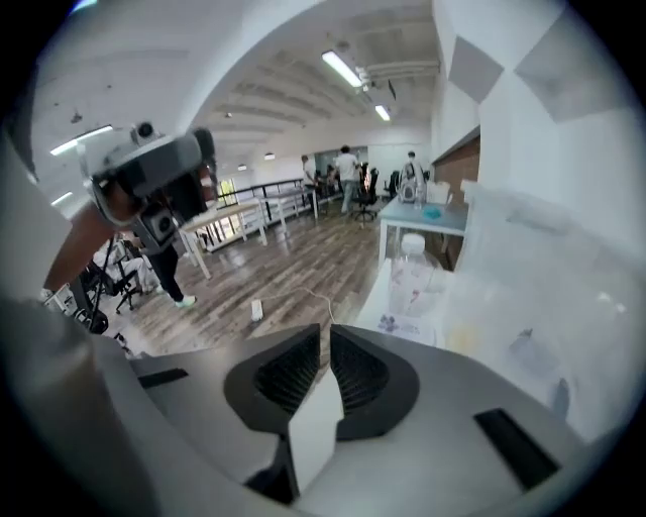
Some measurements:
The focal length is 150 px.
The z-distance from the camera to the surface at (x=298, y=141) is 5185 millimetres.
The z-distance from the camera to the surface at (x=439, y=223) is 912 millimetres.
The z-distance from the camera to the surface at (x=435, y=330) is 263 millimetres.
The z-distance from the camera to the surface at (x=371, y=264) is 1930 millimetres.
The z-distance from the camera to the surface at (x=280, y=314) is 1342 millimetres.
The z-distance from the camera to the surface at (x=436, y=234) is 2432 millimetres.
